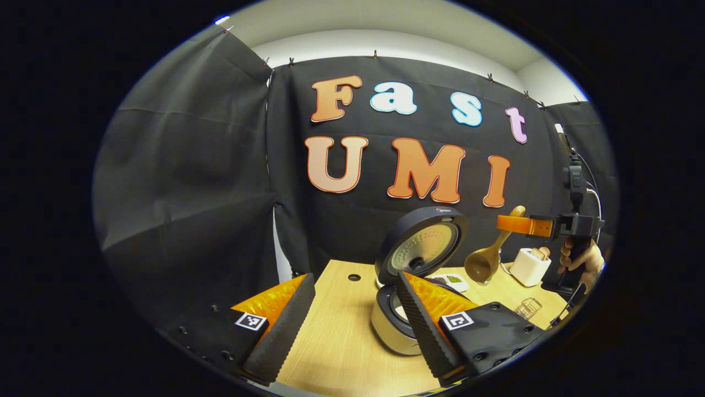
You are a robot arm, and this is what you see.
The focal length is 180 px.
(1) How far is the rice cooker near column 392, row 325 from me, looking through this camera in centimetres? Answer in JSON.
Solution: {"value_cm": 28.7}
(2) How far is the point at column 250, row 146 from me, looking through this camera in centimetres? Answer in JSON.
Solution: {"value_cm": 76.5}
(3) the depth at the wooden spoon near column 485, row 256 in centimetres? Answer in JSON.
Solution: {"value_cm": 26.3}
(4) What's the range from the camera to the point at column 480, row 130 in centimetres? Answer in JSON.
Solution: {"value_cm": 68.2}
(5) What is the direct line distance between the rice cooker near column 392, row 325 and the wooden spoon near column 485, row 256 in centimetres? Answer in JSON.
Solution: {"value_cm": 25.7}
